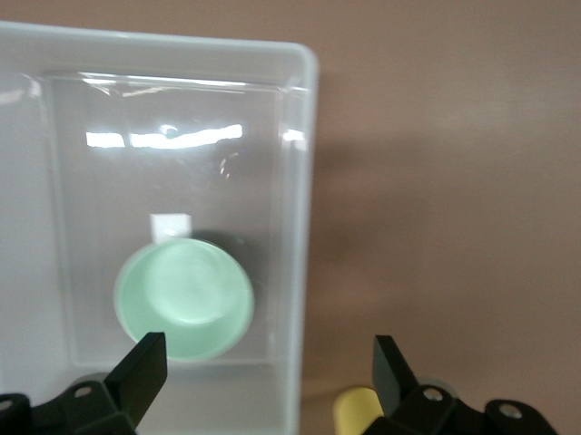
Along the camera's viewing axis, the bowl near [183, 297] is 36.5 centimetres out.
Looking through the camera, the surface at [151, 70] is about 30.4 centimetres away.
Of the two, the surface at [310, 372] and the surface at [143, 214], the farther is the surface at [310, 372].
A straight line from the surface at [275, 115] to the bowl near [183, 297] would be 20.8 centimetres long.
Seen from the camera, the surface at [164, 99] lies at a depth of 32.8 centimetres.
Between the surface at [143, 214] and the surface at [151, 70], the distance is 13.5 centimetres.
